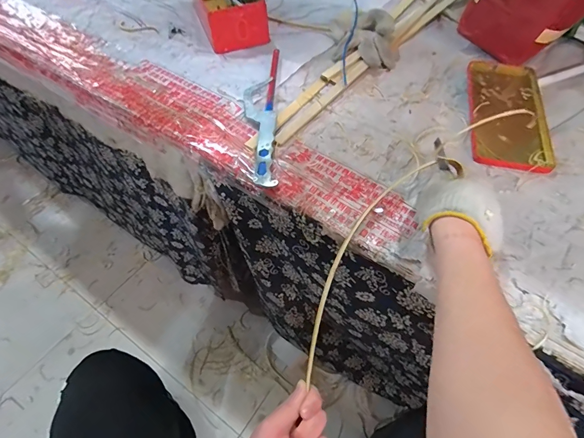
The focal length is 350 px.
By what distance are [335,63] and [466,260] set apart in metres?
0.481

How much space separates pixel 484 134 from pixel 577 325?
296 mm

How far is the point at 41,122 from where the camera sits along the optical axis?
3.141 feet

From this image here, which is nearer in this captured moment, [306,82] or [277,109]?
[277,109]

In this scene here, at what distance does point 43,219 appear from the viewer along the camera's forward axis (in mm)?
1317

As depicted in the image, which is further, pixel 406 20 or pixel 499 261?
pixel 406 20

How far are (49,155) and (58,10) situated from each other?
0.504 m

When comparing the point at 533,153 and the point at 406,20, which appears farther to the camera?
the point at 406,20

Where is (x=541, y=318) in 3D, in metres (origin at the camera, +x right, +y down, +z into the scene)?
(0.264, 0.105, 0.371)

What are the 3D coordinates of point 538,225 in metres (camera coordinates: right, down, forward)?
(0.313, 0.008, 0.446)

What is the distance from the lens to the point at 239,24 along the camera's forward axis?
63.5 centimetres

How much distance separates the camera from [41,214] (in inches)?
51.97

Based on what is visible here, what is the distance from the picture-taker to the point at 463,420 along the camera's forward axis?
214 millimetres

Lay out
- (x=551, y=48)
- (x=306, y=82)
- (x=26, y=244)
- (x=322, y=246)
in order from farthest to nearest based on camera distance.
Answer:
(x=26, y=244)
(x=551, y=48)
(x=306, y=82)
(x=322, y=246)

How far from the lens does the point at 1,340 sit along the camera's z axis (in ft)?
3.436

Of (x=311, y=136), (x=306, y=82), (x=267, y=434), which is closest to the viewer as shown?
(x=267, y=434)

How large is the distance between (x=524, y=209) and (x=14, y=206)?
159.2cm

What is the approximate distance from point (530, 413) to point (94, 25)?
0.905 m

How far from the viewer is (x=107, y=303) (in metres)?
1.123

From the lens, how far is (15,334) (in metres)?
1.060

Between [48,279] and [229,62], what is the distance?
1.006 m

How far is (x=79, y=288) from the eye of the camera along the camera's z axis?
1.154 metres

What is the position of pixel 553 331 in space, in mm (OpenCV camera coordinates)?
(271, 116, 364)
